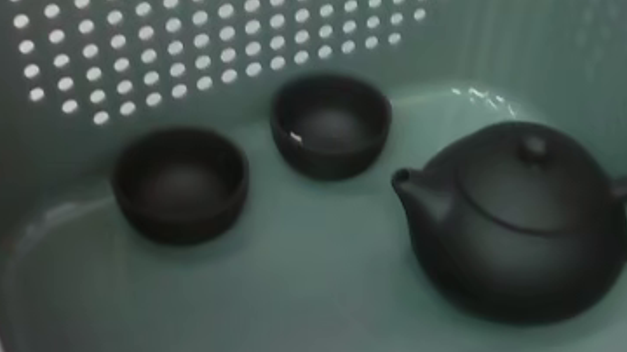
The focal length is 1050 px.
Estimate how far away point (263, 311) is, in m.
0.383
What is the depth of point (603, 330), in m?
0.398
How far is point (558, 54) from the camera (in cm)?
44.9
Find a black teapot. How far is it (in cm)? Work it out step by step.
Location: (516, 216)
Endpoints: (500, 124), (592, 306)
Size in pixels = √((592 − 500)² + (306 − 124)²) = 204 px
Real size ≈ 7.4 cm
Depth = focal length × real size ÷ size in pixels = 1050 × 7.4 ÷ 204 = 38.1 cm
